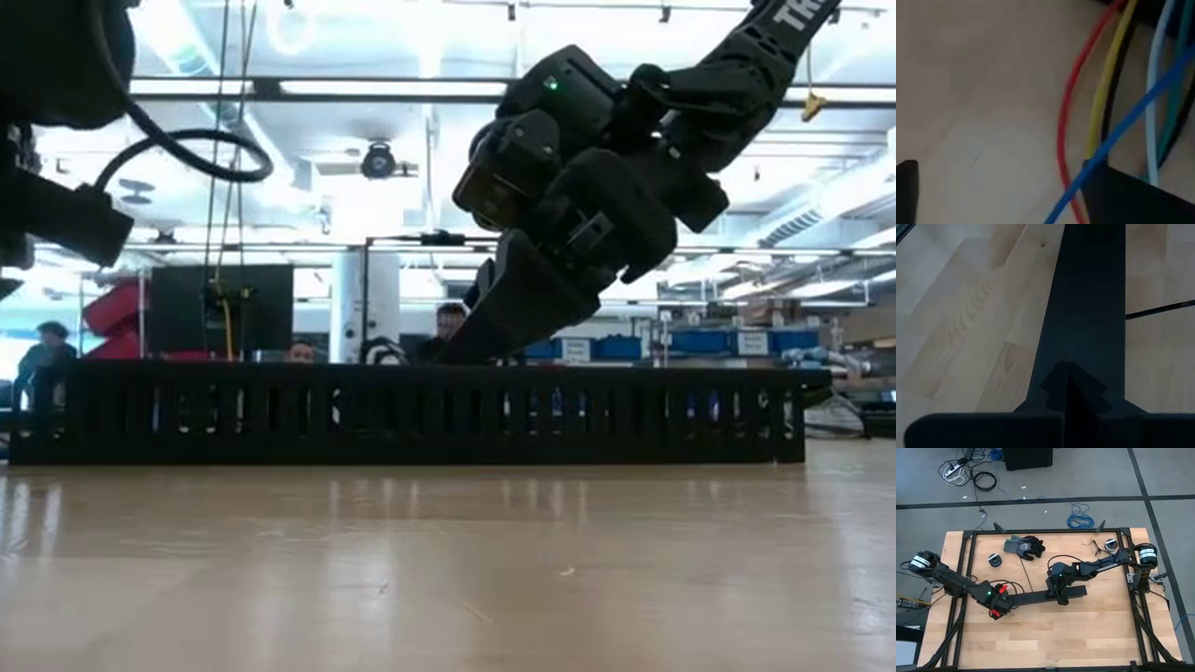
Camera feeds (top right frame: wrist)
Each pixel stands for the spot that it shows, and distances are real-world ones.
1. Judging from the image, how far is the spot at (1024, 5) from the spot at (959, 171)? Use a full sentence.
The actual distance between the spot at (1024, 5) and the spot at (959, 171) is close to 64 millimeters.
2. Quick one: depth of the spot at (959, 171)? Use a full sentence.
The camera is separated from the spot at (959, 171) by 129 millimeters.
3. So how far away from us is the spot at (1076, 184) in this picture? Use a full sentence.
The spot at (1076, 184) has a depth from the camera of 123 millimeters.
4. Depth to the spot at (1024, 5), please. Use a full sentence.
In camera coordinates, the spot at (1024, 5) has a depth of 114 millimeters.
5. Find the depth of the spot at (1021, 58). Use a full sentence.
The spot at (1021, 58) appears at a camera distance of 118 millimeters.
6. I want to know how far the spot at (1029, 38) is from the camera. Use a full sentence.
The camera depth at the spot at (1029, 38) is 116 millimeters.
